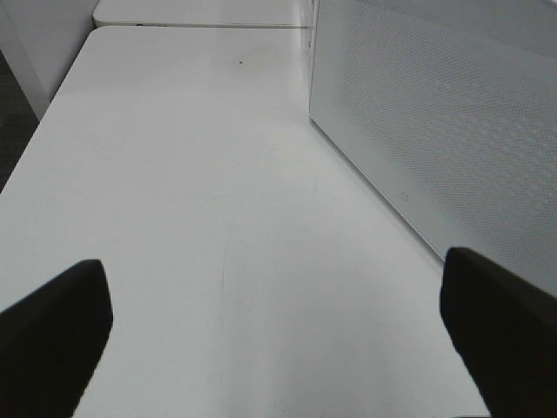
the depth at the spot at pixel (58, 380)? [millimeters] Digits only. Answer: 96
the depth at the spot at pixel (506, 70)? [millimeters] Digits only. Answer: 279
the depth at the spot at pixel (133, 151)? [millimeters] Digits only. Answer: 525
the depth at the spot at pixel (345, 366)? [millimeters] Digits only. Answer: 354
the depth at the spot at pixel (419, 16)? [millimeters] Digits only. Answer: 328
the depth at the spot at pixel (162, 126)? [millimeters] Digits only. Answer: 555
